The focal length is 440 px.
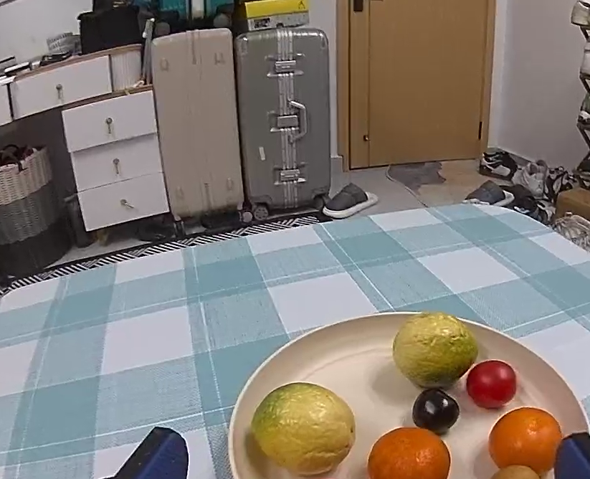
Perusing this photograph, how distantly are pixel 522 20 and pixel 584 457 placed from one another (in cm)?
329.8

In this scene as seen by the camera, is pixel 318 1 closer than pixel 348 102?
Yes

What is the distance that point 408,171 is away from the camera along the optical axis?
2.850 meters

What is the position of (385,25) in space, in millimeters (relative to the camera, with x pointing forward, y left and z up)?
(2635, -531, 1433)

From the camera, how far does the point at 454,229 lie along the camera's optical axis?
0.502 metres

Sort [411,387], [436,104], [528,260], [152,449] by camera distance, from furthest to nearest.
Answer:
[436,104] > [528,260] > [411,387] > [152,449]

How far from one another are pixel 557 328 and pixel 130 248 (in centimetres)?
183.2

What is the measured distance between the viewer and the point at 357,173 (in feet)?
9.256

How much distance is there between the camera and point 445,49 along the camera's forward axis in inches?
109.72

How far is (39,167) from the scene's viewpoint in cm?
176.1

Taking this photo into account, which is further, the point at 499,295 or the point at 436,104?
the point at 436,104

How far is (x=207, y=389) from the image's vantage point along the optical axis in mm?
287

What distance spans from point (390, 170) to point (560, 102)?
123.0 centimetres

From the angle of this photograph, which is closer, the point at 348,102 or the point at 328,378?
the point at 328,378

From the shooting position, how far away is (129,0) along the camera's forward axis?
1666 millimetres

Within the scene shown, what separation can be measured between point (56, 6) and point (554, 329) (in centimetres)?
262.2

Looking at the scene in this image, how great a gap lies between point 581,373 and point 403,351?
0.145 meters

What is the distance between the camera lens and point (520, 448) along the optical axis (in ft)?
0.579

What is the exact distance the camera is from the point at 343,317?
0.353 metres

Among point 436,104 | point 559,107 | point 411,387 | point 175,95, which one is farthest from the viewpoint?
point 436,104

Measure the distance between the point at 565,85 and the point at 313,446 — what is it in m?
2.857

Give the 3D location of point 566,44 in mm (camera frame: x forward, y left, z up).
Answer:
(2172, -1594, 1297)

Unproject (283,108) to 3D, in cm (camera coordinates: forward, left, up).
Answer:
(189.9, 6.4, 57.9)
